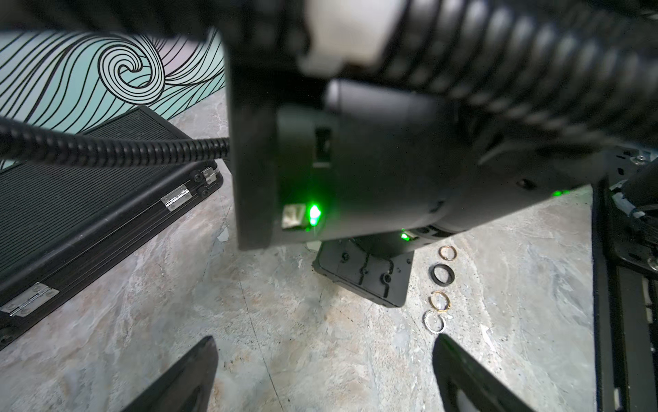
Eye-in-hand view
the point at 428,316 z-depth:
0.239 metres
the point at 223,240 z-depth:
0.304 metres
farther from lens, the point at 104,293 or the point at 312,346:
the point at 104,293
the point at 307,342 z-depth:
0.230 metres
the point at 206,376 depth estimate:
0.084 metres
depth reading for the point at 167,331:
0.243 metres
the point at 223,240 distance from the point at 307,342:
0.162 metres
